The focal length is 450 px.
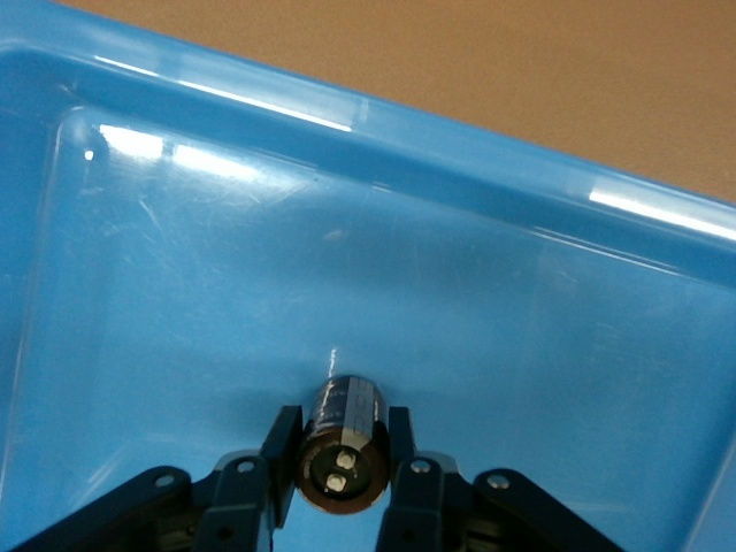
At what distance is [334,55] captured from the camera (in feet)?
0.511

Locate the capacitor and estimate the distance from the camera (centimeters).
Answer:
[342, 442], 13.3 centimeters

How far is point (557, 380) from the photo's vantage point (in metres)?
0.179

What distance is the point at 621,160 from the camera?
16.4 centimetres

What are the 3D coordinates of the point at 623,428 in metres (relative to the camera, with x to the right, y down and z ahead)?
(0.105, 0.061, 0.183)

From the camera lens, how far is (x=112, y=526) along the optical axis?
0.093 m

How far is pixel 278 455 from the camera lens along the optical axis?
5.02 inches

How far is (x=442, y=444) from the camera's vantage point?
0.182 meters

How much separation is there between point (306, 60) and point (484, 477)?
0.144m

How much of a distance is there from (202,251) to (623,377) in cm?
17.3

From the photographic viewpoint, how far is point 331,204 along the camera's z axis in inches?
6.44

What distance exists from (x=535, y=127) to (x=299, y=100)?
0.086 metres

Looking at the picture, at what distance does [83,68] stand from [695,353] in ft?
0.786

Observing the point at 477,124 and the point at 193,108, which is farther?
the point at 477,124

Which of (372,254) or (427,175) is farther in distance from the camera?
(372,254)

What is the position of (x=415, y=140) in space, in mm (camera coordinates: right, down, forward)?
(13, -42, 134)

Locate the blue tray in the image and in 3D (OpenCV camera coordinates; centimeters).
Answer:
(174, 289), at (-7.5, 0.3, 16.8)

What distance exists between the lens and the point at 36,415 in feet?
0.571

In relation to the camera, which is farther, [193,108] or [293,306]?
[293,306]
